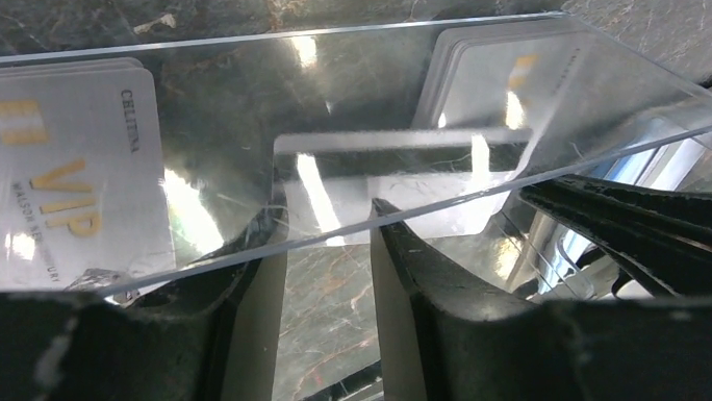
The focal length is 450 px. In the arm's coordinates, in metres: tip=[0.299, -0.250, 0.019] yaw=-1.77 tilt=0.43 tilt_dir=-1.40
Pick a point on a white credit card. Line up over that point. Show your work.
White credit card: at (24, 169)
Going straight down, the gripper lands at: (316, 188)
Gap right in the picture ~ -0.075 m
Gap up in the picture ~ 0.039 m
Picture right, in the arm's axes = (cos(yaw), sin(yaw)) = (cos(-1.77), sin(-1.77)) = (-0.198, -0.980)
Picture up, in the arm's axes = (-sin(yaw), cos(yaw)) = (0.980, -0.198)
Move = gap right * picture right + gap up * picture up = -0.075 * (-0.198, -0.980) + 0.039 * (0.980, -0.198) = (0.053, 0.066) m
Goal = tip + move = (0.299, -0.250) + (0.053, 0.066) = (0.352, -0.184) m
Distance to move = sqrt(0.053**2 + 0.066**2) = 0.085 m
Lined up already (within 0.02 m)? 0.085 >= 0.02, so no
